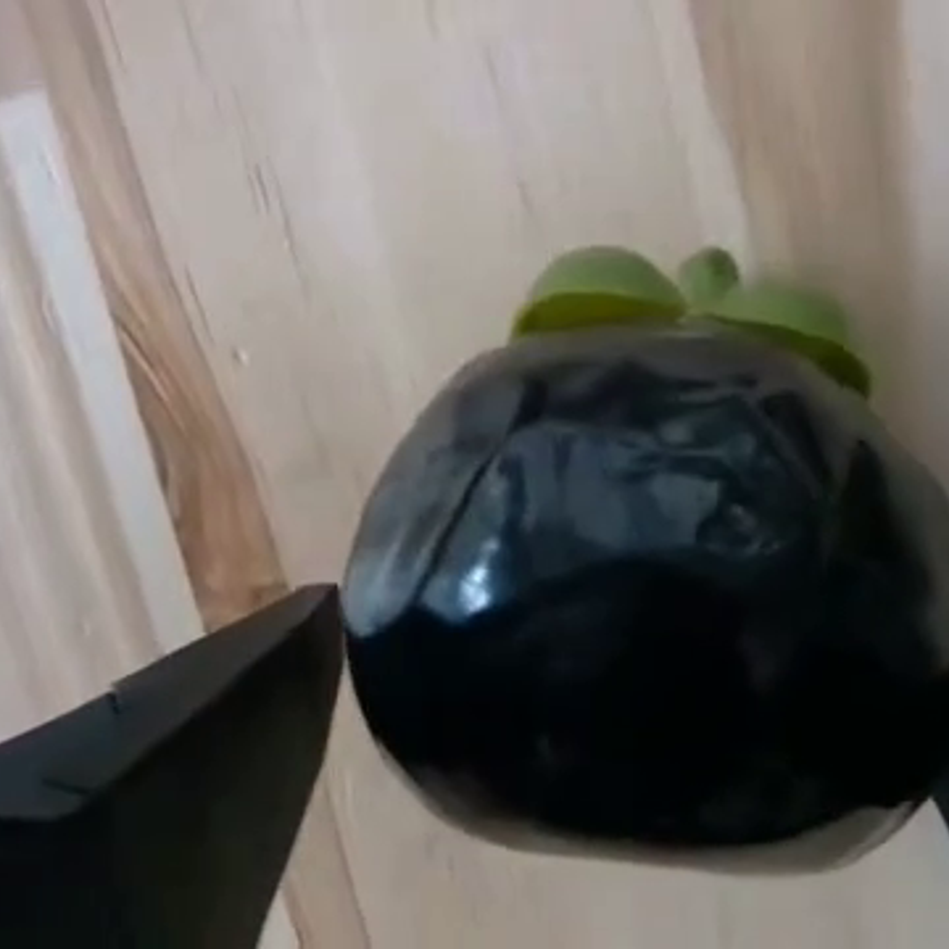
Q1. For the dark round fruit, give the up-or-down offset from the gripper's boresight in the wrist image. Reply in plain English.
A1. Offset is 2.1 cm up.

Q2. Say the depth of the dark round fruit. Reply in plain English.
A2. Roughly 7.0 cm from the viewpoint.

